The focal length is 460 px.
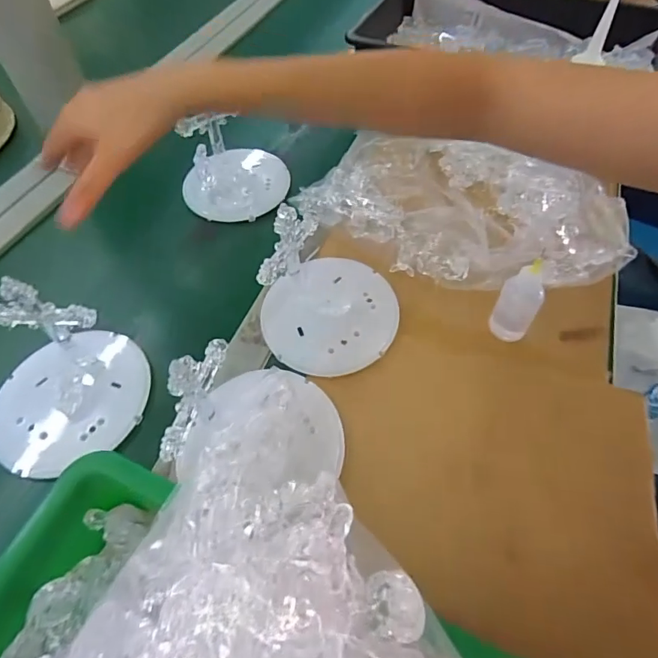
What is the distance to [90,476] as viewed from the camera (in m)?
0.29

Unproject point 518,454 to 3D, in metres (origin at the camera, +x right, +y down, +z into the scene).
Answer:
(0.157, 0.100, 0.395)

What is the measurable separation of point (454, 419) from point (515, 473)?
2.39 inches

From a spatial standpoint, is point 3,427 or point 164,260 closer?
point 3,427

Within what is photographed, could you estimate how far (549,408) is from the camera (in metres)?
0.40

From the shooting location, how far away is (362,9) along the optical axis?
104.4 cm

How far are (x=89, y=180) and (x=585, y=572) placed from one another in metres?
0.44

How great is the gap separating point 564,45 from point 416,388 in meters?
0.61

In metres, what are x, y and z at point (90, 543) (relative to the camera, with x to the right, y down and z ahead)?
(-0.152, 0.133, 0.321)

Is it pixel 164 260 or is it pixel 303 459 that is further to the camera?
pixel 164 260

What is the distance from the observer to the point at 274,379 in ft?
1.35

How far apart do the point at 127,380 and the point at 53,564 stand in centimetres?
15.8

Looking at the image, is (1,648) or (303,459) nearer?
(1,648)

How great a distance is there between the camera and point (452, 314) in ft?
1.48

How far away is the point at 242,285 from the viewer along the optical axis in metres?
0.66

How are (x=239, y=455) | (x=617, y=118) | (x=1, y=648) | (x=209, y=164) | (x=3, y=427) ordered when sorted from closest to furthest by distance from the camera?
(x=617, y=118)
(x=1, y=648)
(x=239, y=455)
(x=3, y=427)
(x=209, y=164)

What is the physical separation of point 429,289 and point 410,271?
0.089 feet

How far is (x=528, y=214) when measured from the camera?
474 millimetres

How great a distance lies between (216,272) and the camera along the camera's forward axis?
2.141 feet

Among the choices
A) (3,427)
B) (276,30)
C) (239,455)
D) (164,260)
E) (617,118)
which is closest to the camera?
(617,118)

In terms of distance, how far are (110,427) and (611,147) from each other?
0.42 meters

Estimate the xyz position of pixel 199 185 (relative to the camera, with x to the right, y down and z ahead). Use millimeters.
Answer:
(-153, -173, 535)

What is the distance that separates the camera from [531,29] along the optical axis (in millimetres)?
663
